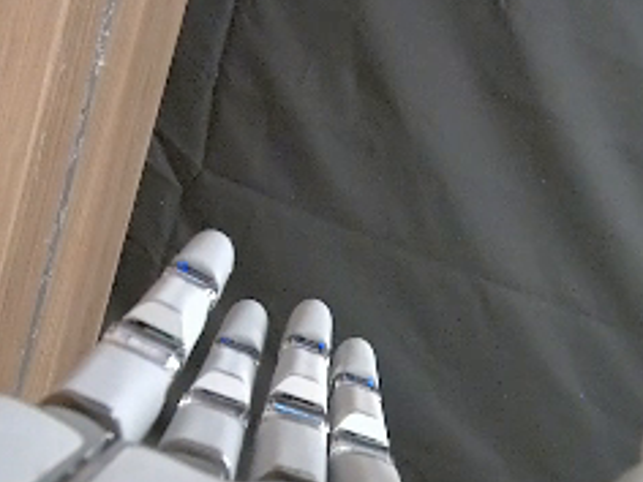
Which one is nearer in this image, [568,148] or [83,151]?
[83,151]

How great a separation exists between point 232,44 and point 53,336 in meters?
0.376

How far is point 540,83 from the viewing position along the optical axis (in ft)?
2.539

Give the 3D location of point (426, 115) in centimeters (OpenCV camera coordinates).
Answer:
(13.1, -13.7, 76.4)

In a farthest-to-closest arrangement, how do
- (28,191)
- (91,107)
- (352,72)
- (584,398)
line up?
(584,398) > (352,72) > (91,107) > (28,191)

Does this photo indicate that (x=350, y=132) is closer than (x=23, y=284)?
No

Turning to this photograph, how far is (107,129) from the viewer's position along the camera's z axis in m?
0.528

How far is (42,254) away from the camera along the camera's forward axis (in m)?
0.437

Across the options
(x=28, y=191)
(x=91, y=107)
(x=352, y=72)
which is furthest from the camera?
(x=352, y=72)

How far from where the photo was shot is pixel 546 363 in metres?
0.813

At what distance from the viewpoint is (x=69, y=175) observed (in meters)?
0.456

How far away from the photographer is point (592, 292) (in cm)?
80.8

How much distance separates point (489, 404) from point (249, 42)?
0.527m

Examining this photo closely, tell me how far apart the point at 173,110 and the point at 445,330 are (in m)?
0.419

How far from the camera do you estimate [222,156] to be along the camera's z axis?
2.444ft

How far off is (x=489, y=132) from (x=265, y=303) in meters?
0.344

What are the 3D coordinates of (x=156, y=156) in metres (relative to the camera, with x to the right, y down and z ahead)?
(-0.188, -0.085, 0.737)

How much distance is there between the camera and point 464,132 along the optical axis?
2.528 ft

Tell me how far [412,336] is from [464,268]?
0.351ft

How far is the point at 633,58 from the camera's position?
78.3cm

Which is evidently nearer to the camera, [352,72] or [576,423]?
[352,72]

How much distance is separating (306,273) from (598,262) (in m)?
0.397

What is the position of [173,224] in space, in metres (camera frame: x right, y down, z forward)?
(-0.174, -0.013, 0.747)
